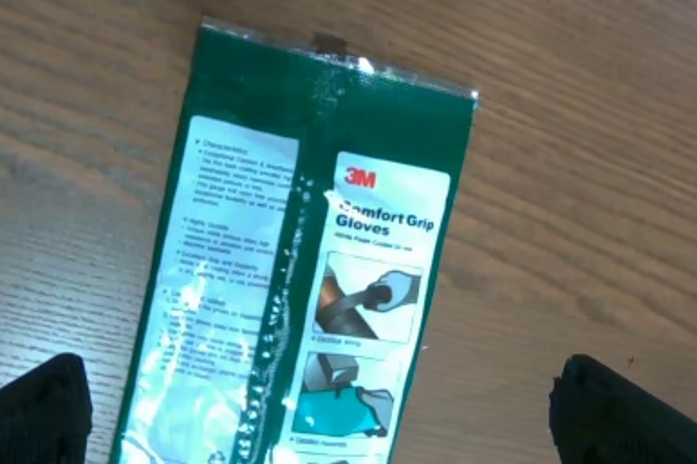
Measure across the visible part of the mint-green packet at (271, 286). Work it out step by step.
Real size ≈ 13.5 cm
Edge pixels: (153, 261), (425, 319)
Size in pixels = √((425 - 153)² + (319 - 261)²) = 278 px
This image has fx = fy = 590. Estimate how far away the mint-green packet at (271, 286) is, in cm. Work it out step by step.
Distance = focal length · real size / size in pixels = 590 · 13.5 / 278 = 28.7 cm
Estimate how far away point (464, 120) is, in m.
0.30
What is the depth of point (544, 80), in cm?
31.6
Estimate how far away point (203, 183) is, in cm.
26.6
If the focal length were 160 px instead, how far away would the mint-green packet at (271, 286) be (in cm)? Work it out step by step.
Distance = focal length · real size / size in pixels = 160 · 13.5 / 278 = 7.8 cm
